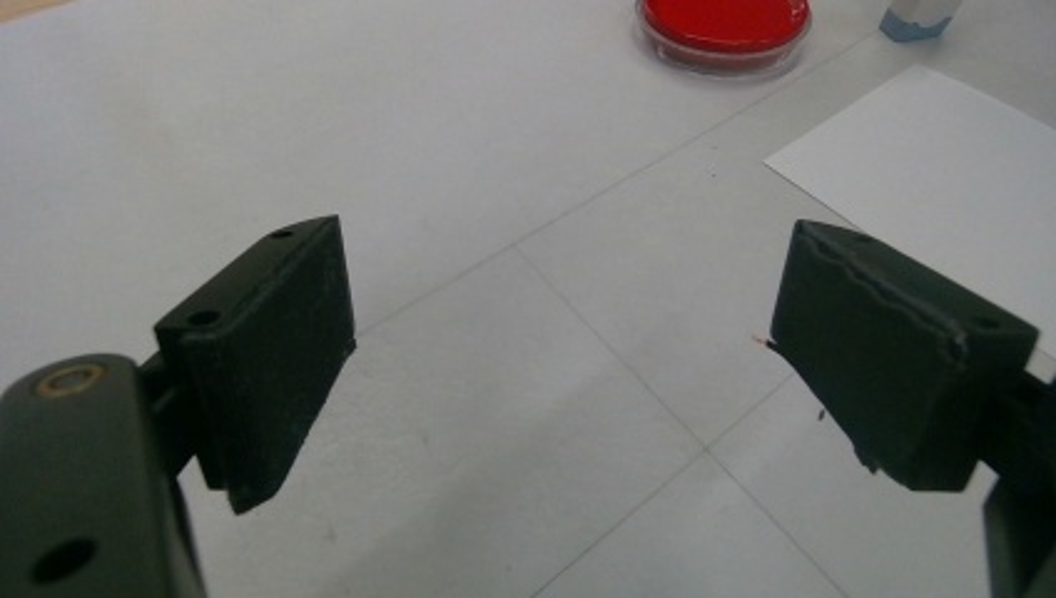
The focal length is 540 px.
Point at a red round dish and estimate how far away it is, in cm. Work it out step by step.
Position in the image: (721, 36)
Edge pixels: (648, 37), (803, 37)
Size in pixels = 803 − 648 = 155 px
Real size ≈ 6.8 cm
Distance = focal length × real size ÷ size in pixels = 540 × 6.8 ÷ 155 = 23.7 cm
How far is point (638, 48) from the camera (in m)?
0.256
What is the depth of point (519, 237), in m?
0.193
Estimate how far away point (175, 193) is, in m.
0.210
